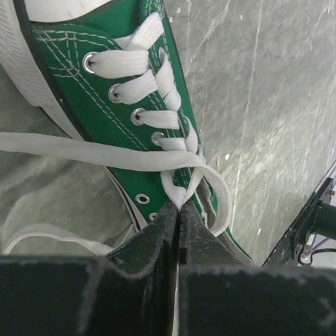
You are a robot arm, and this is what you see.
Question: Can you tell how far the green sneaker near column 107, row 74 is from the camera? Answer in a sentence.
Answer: Relative to the camera, the green sneaker near column 107, row 74 sits at a depth of 131 millimeters.

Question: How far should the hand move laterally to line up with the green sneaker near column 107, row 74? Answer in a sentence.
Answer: Compared with the fingertips, the green sneaker near column 107, row 74 sits off to the side by 31 millimeters to the left.

